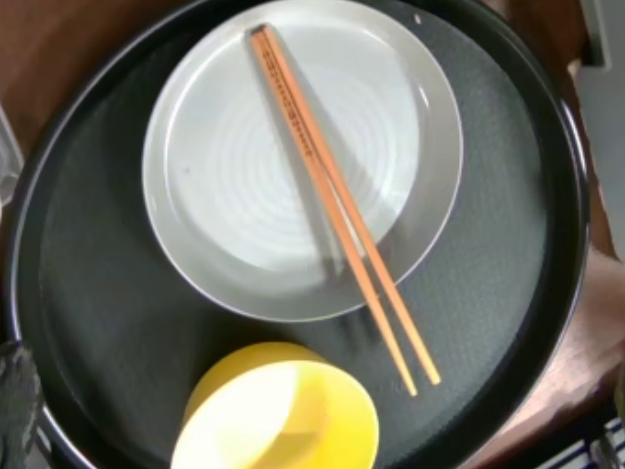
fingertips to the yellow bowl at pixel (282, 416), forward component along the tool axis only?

Around 20.3 centimeters forward.

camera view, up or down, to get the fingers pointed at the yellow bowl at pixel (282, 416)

Down, toward the yellow bowl at pixel (282, 416).

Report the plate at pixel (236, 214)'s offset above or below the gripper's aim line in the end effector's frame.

You'd move 10.9 centimeters down.

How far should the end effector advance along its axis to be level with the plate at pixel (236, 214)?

Estimated 22.6 centimeters.

